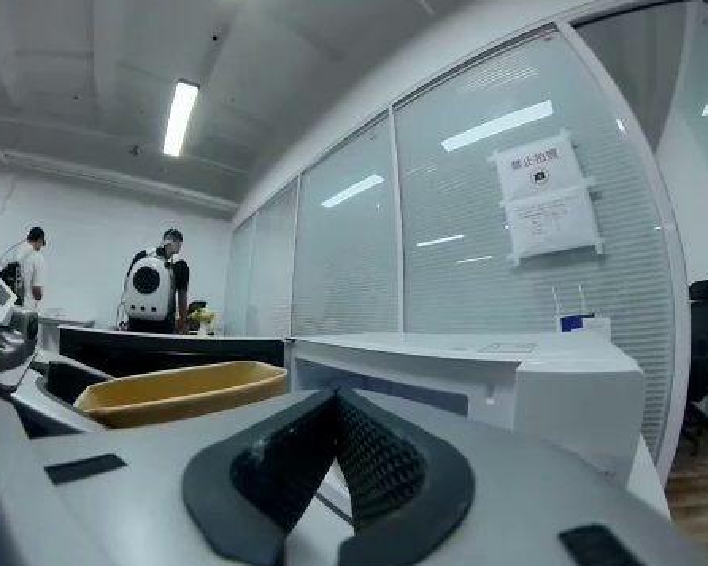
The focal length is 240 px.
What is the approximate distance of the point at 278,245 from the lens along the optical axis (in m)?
2.197

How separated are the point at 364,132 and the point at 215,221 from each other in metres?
2.987

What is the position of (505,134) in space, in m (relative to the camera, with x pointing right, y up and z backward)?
(0.662, 0.627, -0.843)

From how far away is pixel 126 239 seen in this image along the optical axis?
2485 millimetres

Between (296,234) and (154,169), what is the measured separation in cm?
287.0

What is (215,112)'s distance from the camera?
7.884 feet

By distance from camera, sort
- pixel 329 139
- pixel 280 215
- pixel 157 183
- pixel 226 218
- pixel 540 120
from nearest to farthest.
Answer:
pixel 540 120
pixel 329 139
pixel 280 215
pixel 157 183
pixel 226 218

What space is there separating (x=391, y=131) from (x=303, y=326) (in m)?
1.443

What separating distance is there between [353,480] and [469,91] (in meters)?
1.490

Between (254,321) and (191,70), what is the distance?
9.625 ft

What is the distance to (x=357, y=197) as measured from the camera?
1466mm

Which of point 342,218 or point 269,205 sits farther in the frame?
point 269,205

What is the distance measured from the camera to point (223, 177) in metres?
3.426

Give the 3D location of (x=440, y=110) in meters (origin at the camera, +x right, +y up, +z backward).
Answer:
(0.476, 0.912, -1.081)

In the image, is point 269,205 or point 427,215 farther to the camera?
point 269,205

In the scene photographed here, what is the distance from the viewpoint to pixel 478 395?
6.75 inches

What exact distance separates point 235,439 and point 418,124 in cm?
150.7

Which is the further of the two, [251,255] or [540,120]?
[251,255]

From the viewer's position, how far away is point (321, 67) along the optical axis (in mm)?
1988

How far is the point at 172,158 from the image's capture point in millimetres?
2872

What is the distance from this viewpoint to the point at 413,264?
113.2 centimetres

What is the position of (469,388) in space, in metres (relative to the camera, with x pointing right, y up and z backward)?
(0.093, -0.085, -0.177)

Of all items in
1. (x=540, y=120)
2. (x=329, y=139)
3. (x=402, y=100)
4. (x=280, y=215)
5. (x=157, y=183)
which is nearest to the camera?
(x=540, y=120)
